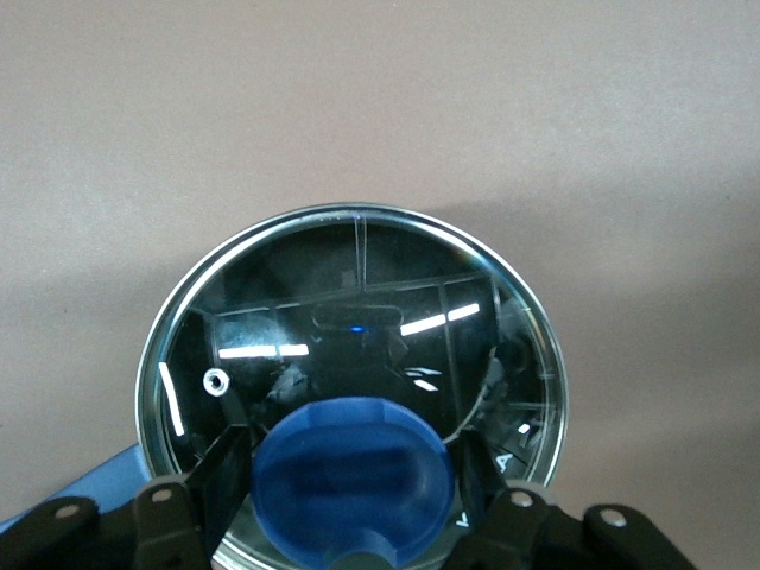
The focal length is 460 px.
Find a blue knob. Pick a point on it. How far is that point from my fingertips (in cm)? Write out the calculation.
Where the fingertips would meet: at (354, 464), depth ≈ 16.4 cm
Blue knob: at (350, 474), depth ≈ 14.1 cm
Forward = object depth - fingertip depth = 14.1 - 16.4 = -2.3 cm
Right of the fingertips ≈ 0.0 cm
Down from the fingertips ≈ -0.6 cm
Distance = √(forward² + right² + down²) = √((-2.3)² + 0.0² + (-0.6)²) = 2.4 cm
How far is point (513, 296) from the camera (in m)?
0.181
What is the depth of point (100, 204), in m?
0.251
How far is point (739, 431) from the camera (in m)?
0.280
